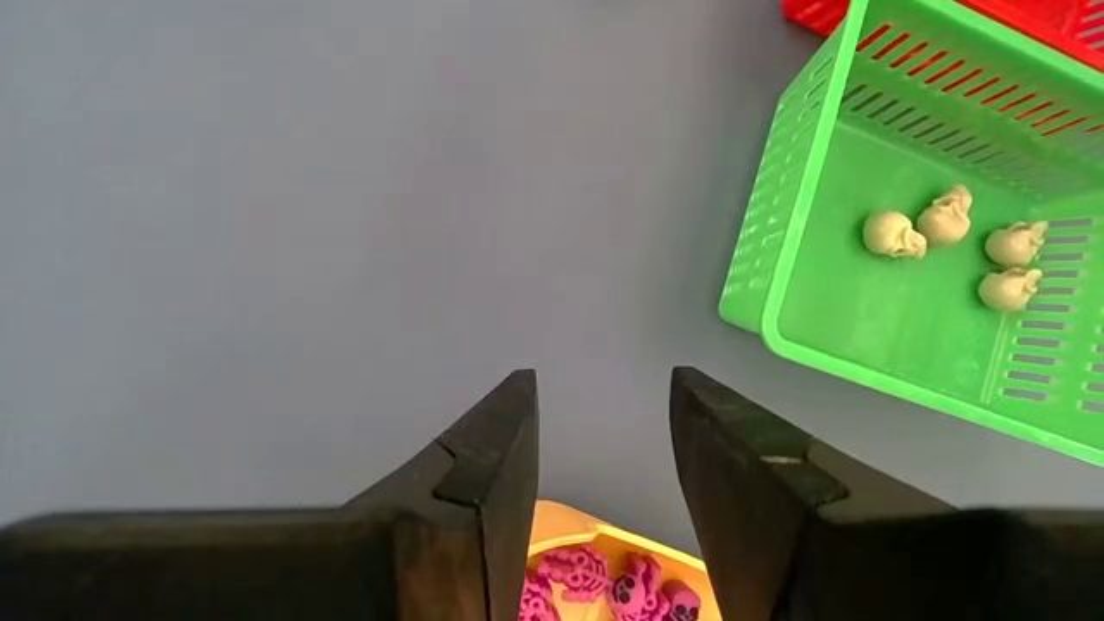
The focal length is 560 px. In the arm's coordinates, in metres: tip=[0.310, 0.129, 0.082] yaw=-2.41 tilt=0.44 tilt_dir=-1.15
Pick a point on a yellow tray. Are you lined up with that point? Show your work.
Yellow tray: at (564, 526)
Spot straight below the gripper: (542, 380)
Offset right in the picture: about 0.002 m
Offset up in the picture: about -0.038 m
Picture right, in the arm's axes = (cos(yaw), sin(yaw)) = (cos(-2.41), sin(-2.41)) = (-0.744, -0.668)
Picture up, in the arm's axes = (-sin(yaw), cos(yaw)) = (0.668, -0.744)
Move = offset right * picture right + offset up * picture up = 0.002 * (-0.744, -0.668) + (-0.038) * (0.668, -0.744) = (-0.027, 0.027) m
New position = tip + move = (0.310, 0.129) + (-0.027, 0.027) = (0.283, 0.156) m
Length of the move = sqrt((-0.027)^2 + 0.027^2) = 0.038 m
Lined up (within 0.02 m)? 0.038 >= 0.02, so no
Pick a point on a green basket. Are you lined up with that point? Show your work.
Green basket: at (934, 102)
Spot straight below the gripper: (542, 380)
Offset right in the picture: about 0.132 m
Offset up in the picture: about 0.096 m
Picture right, in the arm's axes = (cos(yaw), sin(yaw)) = (cos(-2.41), sin(-2.41)) = (-0.744, -0.668)
Picture up, in the arm's axes = (-sin(yaw), cos(yaw)) = (0.668, -0.744)
Move = offset right * picture right + offset up * picture up = 0.132 * (-0.744, -0.668) + 0.096 * (0.668, -0.744) = (-0.034, -0.160) m
New position = tip + move = (0.310, 0.129) + (-0.034, -0.160) = (0.276, -0.031) m
Length of the move = sqrt((-0.034)^2 + (-0.160)^2) = 0.164 m
Lined up (within 0.02 m)? 0.164 >= 0.02, so no
